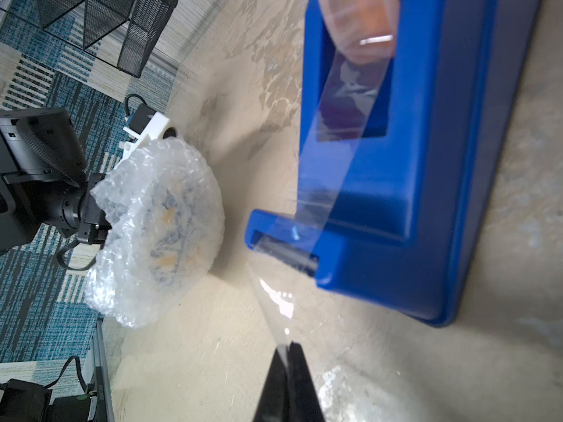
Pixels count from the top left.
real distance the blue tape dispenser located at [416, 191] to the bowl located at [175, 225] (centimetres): 16
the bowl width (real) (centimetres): 8
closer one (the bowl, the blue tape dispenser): blue tape dispenser
